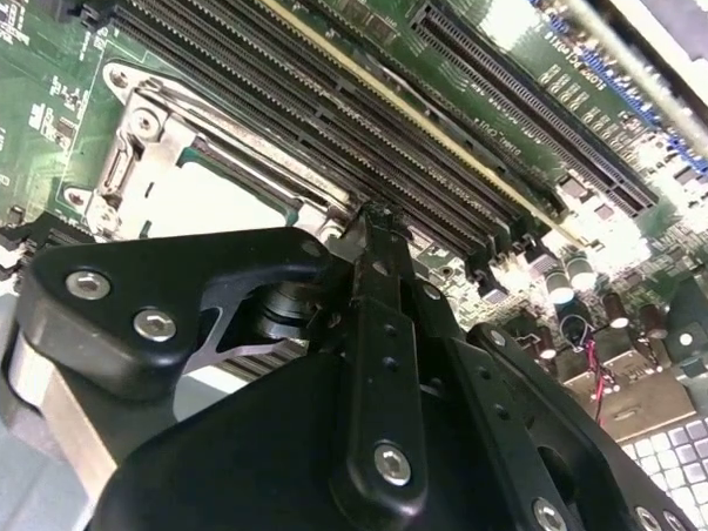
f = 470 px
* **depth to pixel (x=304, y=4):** 118 millimeters
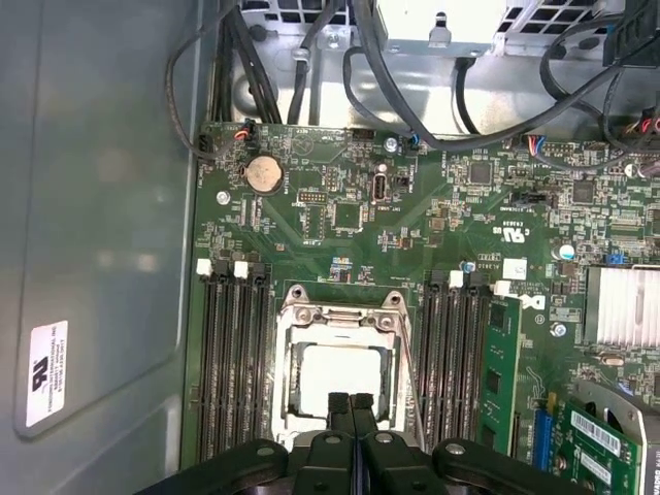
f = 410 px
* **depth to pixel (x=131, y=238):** 175 millimeters
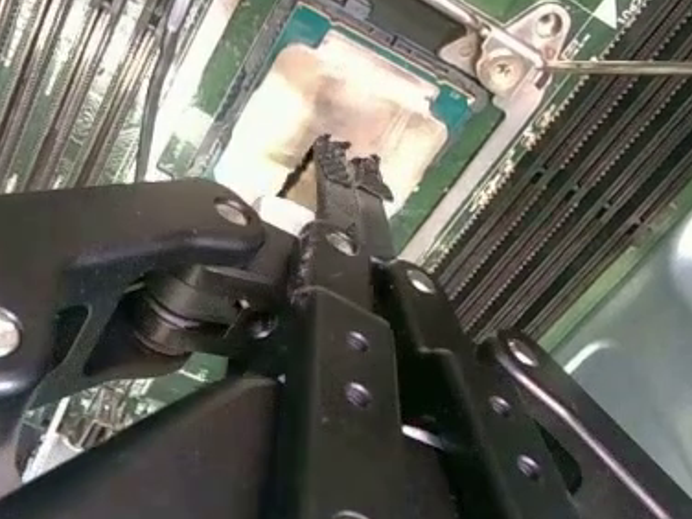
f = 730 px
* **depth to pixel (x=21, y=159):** 166 millimeters
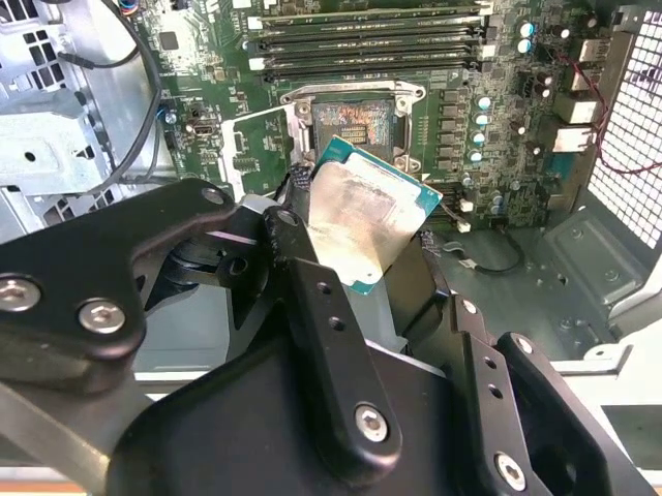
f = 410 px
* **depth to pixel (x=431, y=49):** 270 millimeters
